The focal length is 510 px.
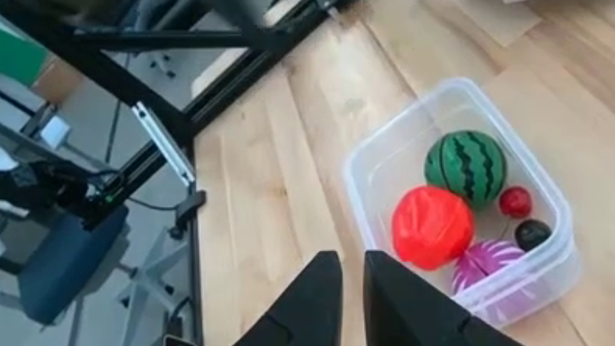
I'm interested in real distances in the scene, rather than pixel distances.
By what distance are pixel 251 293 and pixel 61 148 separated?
1.50 meters

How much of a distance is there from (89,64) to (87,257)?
46.29 inches

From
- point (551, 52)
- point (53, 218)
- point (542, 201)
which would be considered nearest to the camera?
point (542, 201)

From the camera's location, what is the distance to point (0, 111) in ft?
16.52

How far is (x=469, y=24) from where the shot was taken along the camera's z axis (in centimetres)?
54.6

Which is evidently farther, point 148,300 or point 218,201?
point 148,300

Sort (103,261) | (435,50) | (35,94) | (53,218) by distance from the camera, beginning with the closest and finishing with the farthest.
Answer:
(435,50) < (103,261) < (53,218) < (35,94)

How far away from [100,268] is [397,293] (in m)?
1.89

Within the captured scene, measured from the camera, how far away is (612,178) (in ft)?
1.16

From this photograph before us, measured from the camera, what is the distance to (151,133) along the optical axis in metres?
0.79

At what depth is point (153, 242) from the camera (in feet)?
7.14

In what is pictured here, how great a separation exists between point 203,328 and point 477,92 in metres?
0.39

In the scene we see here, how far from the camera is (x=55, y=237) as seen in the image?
1.91 metres

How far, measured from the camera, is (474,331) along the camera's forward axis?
0.07 m

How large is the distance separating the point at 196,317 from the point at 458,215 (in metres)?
0.36

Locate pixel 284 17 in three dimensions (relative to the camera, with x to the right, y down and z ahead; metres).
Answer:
(-0.037, -0.248, 0.817)

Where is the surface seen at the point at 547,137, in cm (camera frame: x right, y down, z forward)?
(19.4, -2.8, 40.7)

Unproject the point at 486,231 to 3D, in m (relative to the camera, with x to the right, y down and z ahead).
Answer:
(0.141, 0.046, 0.395)

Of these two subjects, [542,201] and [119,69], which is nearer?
[542,201]

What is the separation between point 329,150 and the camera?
1.932 feet

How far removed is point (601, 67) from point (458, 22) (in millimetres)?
185

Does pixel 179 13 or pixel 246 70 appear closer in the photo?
pixel 246 70

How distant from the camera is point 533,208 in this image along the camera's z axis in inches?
14.99
